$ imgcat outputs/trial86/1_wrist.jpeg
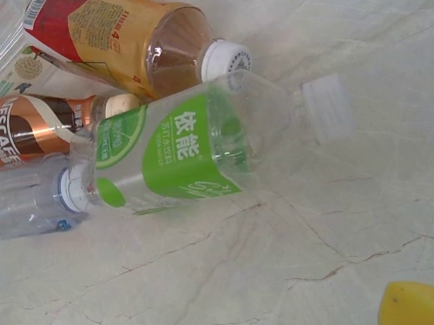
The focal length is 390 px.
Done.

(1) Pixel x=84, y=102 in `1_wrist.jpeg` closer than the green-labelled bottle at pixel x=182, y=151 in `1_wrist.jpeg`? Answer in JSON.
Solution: {"answer": false}
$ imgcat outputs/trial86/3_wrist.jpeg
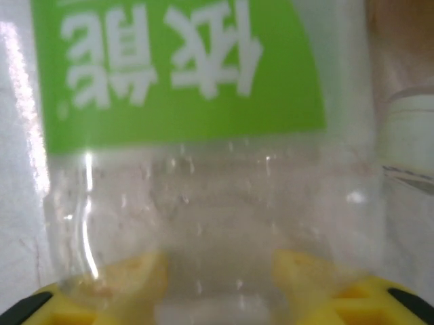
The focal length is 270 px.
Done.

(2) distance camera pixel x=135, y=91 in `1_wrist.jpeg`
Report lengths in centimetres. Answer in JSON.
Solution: {"answer_cm": 25.8}
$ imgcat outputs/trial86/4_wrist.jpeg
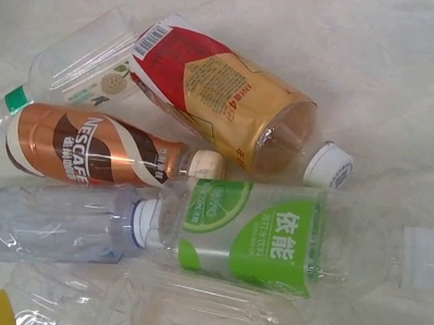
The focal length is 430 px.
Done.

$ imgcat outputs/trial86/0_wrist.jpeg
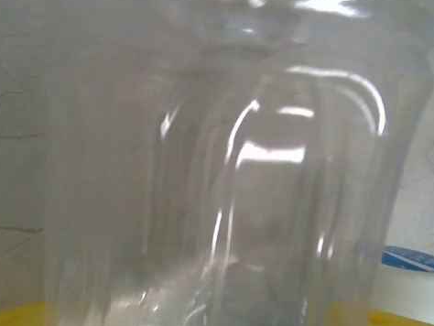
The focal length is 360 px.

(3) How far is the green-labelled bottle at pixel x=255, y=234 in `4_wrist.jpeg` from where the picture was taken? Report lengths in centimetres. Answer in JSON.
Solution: {"answer_cm": 23.2}
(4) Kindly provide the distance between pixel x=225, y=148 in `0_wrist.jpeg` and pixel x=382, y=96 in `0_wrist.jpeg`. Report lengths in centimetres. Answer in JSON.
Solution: {"answer_cm": 6.9}
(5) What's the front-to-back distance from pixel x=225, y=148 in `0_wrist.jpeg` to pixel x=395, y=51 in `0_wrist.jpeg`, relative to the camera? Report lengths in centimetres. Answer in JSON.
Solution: {"answer_cm": 3.0}
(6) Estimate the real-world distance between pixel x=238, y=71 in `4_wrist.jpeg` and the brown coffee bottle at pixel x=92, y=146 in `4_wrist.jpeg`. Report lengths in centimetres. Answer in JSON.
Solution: {"answer_cm": 11.5}
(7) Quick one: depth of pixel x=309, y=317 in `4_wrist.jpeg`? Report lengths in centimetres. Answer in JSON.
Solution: {"answer_cm": 25.8}
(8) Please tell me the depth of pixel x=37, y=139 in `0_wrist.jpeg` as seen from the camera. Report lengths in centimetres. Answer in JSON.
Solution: {"answer_cm": 8.7}
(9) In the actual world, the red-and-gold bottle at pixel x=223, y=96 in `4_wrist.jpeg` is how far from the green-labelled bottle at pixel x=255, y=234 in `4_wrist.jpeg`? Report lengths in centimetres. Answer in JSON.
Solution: {"answer_cm": 9.3}
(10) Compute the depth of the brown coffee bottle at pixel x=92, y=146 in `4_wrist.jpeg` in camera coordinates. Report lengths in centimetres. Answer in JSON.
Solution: {"answer_cm": 30.2}
